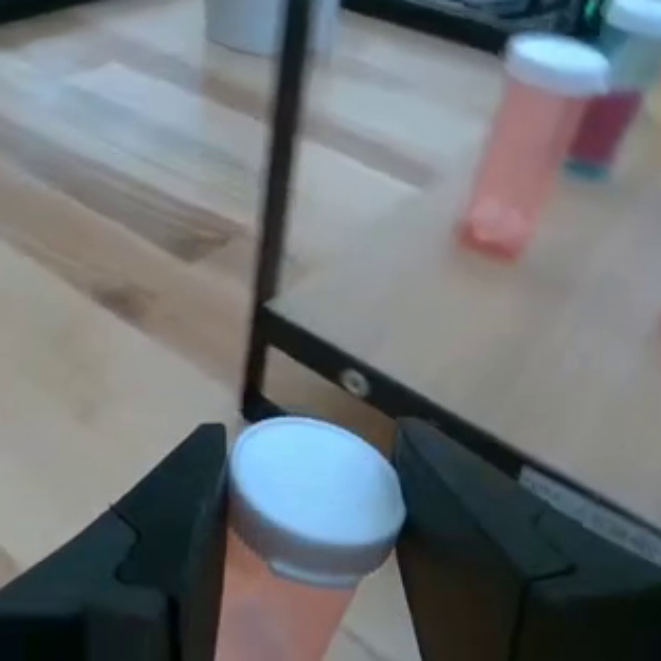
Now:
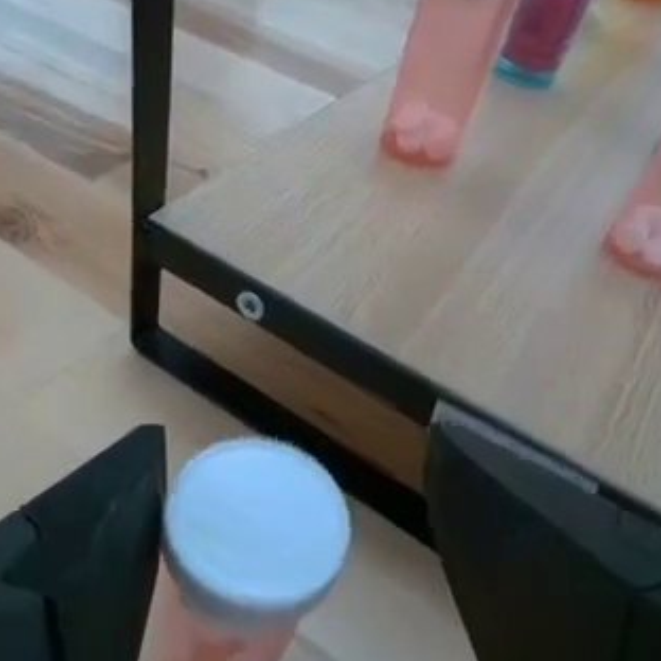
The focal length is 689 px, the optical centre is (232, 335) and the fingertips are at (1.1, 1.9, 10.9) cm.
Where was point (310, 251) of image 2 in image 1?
[405, 334]
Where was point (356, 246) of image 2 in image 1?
[444, 329]
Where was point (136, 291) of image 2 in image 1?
[249, 368]
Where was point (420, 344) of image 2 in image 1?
[504, 416]
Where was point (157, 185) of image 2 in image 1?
[271, 277]
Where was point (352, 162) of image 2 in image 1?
[437, 252]
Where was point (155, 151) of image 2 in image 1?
[274, 250]
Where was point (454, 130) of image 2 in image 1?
[525, 224]
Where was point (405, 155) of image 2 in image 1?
[483, 247]
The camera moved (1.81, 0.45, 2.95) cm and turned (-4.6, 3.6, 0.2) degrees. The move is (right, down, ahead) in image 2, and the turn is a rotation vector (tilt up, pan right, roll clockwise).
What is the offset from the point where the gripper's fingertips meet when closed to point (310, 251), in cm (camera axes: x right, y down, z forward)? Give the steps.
In image 1: (405, 334)
Lens distortion: small
Corrected for the turn = (405, 334) rotated by (4.6, -3.6, -0.2) degrees = (360, 278)
Parallax in x = 360 - 310 = 50 px
Pixels from centre = 360 - 232 = 128 px
Depth = (focal length * move right - pixels from centre * move ahead) / parallax = (689 * 1.81 - 128 * 2.95) / 50 = (1247.09 - 377.6) / 50 = 869.49 / 50 = 17.4 cm
Right of the camera = (x - centre x) * depth / focal length = (310 - 232) * 17.4 / 689 = 2.0 cm
Down from the camera = (y - centre y) * depth / focal length = (251 - 335) * 17.4 / 689 = -2.1 cm
From the fingertips = (right, down, depth) - fingertips = (2.0, -2.1, 17.4) - (1.1, 1.9, 10.9) = (0.9, -4.0, 6.5) cm
Between the fingers? no
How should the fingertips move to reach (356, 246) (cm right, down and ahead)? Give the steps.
In image 1: (444, 329)
Lens distortion: small
Corrected for the turn = (444, 329) rotated by (4.6, -3.6, -0.2) degrees = (398, 273)
Parallax in x = 398 - 356 = 42 px
Pixels from centre = 398 - 232 = 166 px
Depth = (focal length * move right - pixels from centre * move ahead) / parallax = (689 * 1.81 - 166 * 2.95) / 42 = (1247.09 - 489.7) / 42 = 757.39 / 42 = 18.0 cm
Right of the camera = (x - centre x) * depth / focal length = (356 - 232) * 18.0 / 689 = 3.2 cm
Down from the camera = (y - centre y) * depth / focal length = (246 - 335) * 18.0 / 689 = -2.3 cm
From the fingertips = (right, down, depth) - fingertips = (3.2, -2.3, 18.0) - (1.1, 1.9, 10.9) = (2.1, -4.2, 7.1) cm
Between the fingers? no
